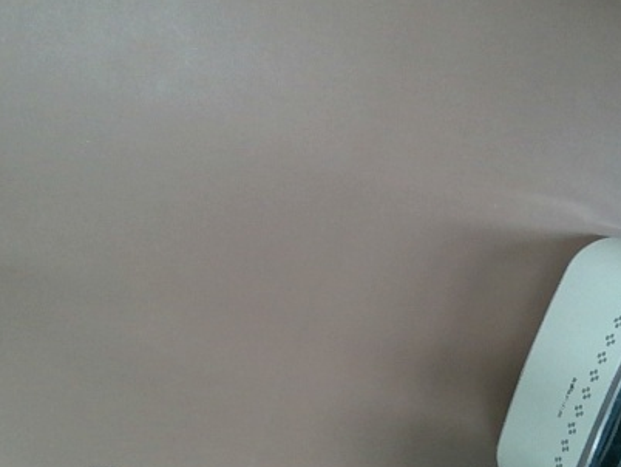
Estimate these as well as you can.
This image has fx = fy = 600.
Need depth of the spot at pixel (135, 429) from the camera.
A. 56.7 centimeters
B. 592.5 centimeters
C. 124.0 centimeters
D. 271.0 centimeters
A. 56.7 centimeters
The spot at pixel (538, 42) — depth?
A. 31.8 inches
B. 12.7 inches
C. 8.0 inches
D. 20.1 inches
D. 20.1 inches
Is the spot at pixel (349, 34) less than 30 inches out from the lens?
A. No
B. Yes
B. Yes
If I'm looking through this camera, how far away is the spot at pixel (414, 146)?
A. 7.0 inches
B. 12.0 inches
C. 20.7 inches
C. 20.7 inches
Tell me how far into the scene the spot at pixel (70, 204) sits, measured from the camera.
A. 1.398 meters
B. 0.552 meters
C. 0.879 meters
B. 0.552 meters
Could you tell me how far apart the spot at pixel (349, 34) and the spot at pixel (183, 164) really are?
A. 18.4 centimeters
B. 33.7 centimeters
A. 18.4 centimeters
